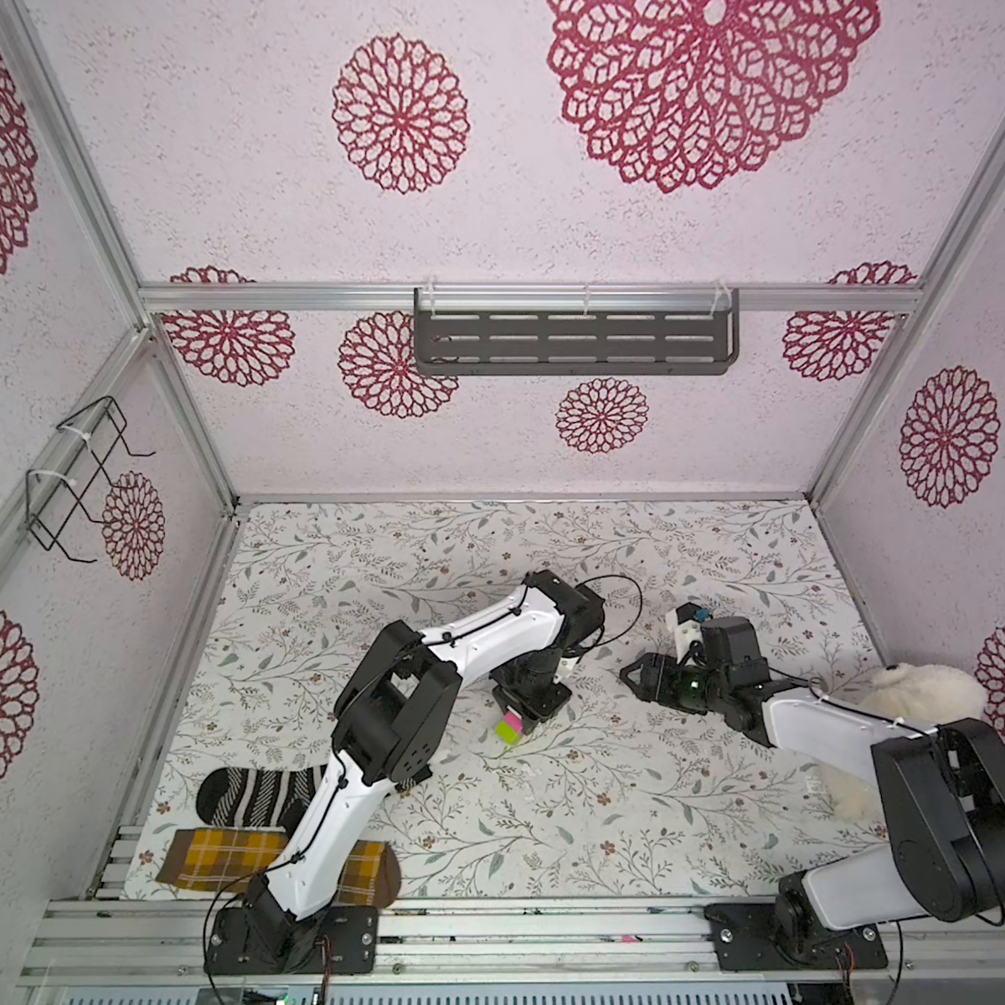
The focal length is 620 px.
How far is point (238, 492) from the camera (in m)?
1.266
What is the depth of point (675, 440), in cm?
119.6
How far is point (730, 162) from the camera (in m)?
0.823
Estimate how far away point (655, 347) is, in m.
0.954
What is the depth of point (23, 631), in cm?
74.3
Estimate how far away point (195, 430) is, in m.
1.123
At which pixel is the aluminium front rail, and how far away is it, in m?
(147, 945), 0.767 m
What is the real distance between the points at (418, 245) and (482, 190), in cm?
11.9
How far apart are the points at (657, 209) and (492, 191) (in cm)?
23.4
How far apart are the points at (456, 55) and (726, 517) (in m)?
0.857
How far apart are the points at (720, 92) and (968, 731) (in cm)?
76.4
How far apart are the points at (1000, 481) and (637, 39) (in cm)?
73.1
